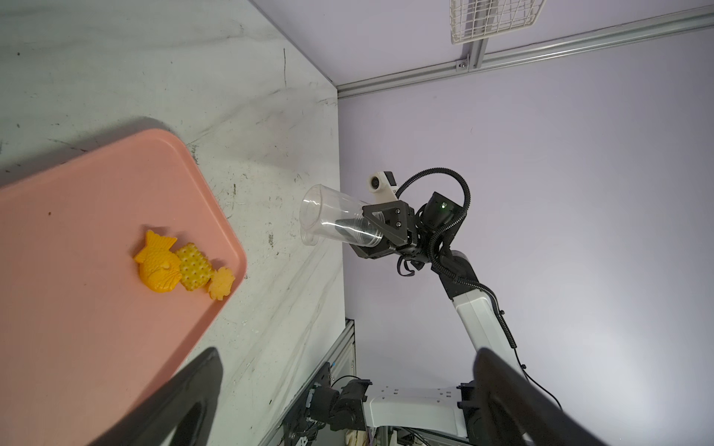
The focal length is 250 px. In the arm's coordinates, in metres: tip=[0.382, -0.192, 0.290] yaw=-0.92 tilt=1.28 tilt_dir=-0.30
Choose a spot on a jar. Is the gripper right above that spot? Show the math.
Jar: pixel (329, 220)
Where the gripper would land: (19, 309)
Error right in the image: about 0.203 m
Error up in the image: about 0.078 m
Image right, in the arm's axes = (cos(yaw), sin(yaw)) = (cos(-0.92), sin(-0.92)) = (0.606, -0.796)
Image up, in the arm's axes = (-sin(yaw), cos(yaw)) = (0.796, 0.606)
Move = error right * image right + error up * image up = 0.203 * (0.606, -0.796) + 0.078 * (0.796, 0.606) = (0.185, -0.114) m
Goal = tip + move = (0.382, -0.192) + (0.185, -0.114) = (0.567, -0.306) m
Distance to move = sqrt(0.185^2 + (-0.114)^2) = 0.217 m
Lined up (within 0.02 m)? 0.217 >= 0.02, so no
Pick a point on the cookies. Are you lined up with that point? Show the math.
Cookies: pixel (185, 266)
Where the gripper would land: (19, 309)
Error right in the image: about 0.116 m
Error up in the image: about 0.025 m
Image right, in the arm's axes = (cos(yaw), sin(yaw)) = (cos(-0.92), sin(-0.92)) = (0.606, -0.796)
Image up, in the arm's axes = (-sin(yaw), cos(yaw)) = (0.796, 0.606)
Move = error right * image right + error up * image up = 0.116 * (0.606, -0.796) + 0.025 * (0.796, 0.606) = (0.090, -0.077) m
Goal = tip + move = (0.382, -0.192) + (0.090, -0.077) = (0.472, -0.269) m
Distance to move = sqrt(0.090^2 + (-0.077)^2) = 0.118 m
Lined up (within 0.02 m)? 0.118 >= 0.02, so no
